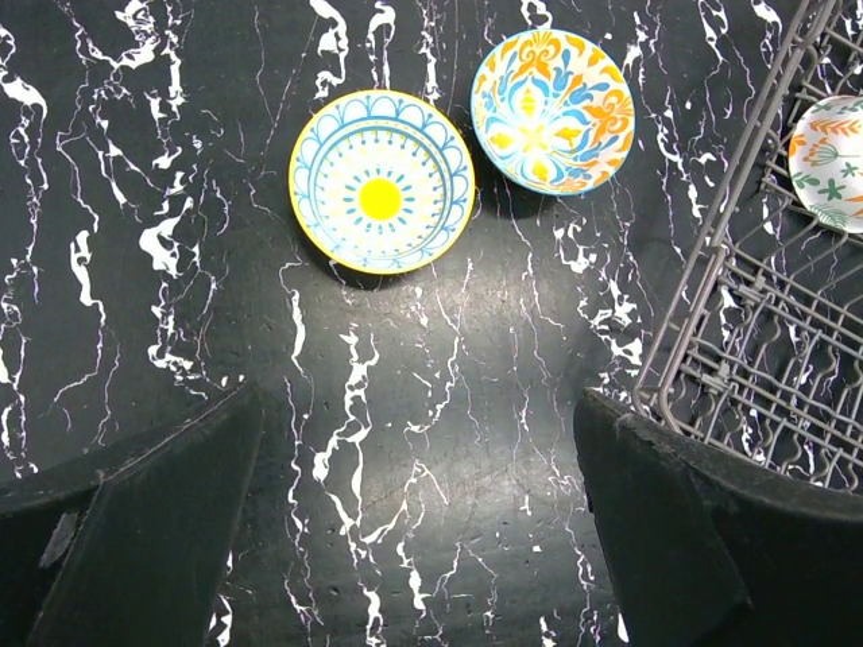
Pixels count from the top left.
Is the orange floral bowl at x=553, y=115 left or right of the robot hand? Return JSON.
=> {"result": "right"}
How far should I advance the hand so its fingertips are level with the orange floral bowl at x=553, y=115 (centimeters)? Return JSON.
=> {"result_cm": 31.5}
